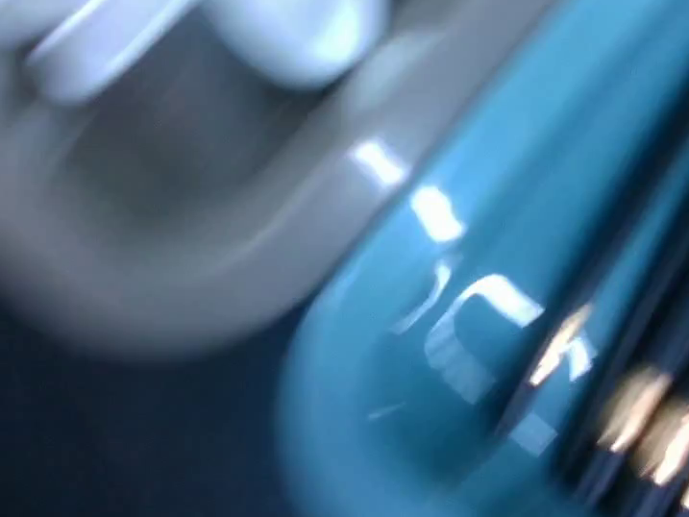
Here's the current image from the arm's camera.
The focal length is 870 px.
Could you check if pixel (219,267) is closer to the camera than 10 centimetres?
Nope.
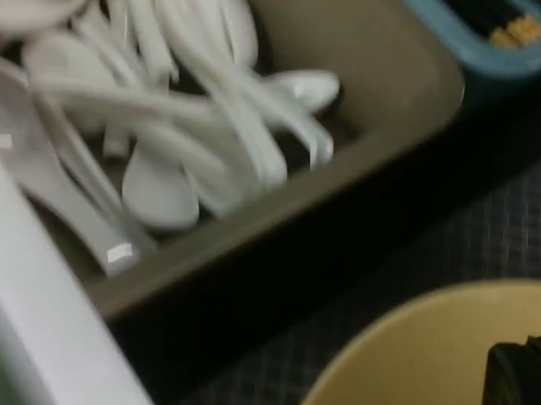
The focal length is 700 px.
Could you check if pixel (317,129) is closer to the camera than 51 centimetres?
Yep.
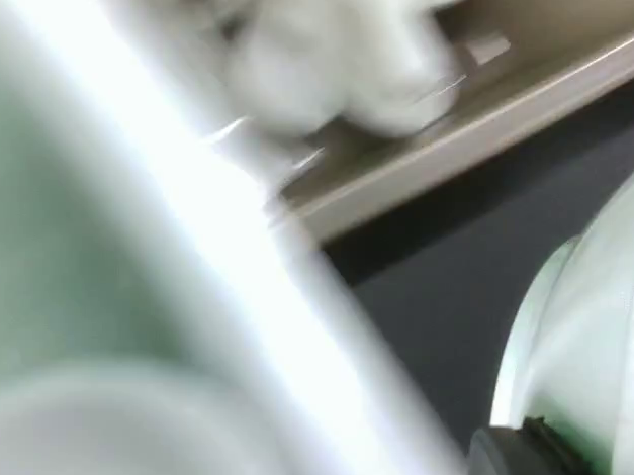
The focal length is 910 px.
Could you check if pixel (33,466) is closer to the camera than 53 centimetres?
Yep.
